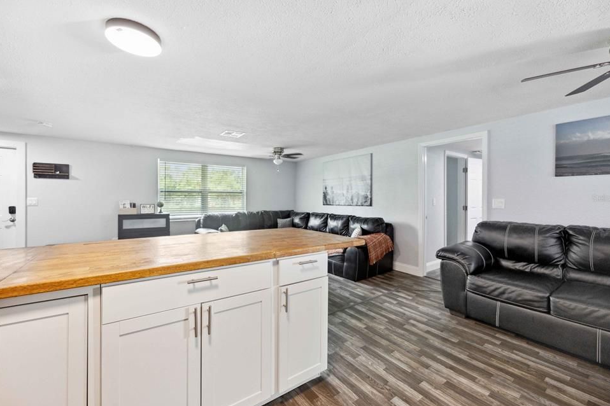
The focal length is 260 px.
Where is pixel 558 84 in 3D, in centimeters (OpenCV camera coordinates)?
(227, -107, 230)

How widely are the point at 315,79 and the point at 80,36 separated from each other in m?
1.61

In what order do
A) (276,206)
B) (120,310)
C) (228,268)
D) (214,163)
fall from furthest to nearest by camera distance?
(276,206), (214,163), (228,268), (120,310)

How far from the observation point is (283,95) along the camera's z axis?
8.17 feet

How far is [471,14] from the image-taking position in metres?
1.40

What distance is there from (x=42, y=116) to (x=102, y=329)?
351cm

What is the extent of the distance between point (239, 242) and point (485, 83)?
251cm

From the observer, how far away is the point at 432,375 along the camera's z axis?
6.35ft

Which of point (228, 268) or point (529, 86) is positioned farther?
point (529, 86)

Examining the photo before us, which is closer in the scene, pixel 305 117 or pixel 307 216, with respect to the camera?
pixel 305 117

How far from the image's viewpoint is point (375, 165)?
16.5ft

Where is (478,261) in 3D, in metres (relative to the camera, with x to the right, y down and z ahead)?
(1.91, 0.64, 2.86)

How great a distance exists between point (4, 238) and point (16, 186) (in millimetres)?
852

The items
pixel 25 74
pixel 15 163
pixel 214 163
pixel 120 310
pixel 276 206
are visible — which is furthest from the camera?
pixel 276 206

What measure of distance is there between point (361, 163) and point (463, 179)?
7.15 ft

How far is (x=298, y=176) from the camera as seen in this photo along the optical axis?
721cm

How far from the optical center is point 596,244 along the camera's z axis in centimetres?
247

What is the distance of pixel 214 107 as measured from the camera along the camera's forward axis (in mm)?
2831

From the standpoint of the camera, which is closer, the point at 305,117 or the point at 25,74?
the point at 25,74

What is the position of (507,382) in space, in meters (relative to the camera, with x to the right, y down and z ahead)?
(1.45, 1.28, 1.87)

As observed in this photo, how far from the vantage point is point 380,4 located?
1.31 m

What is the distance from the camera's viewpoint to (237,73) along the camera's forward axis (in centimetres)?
205

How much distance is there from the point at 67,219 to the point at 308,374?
16.5ft
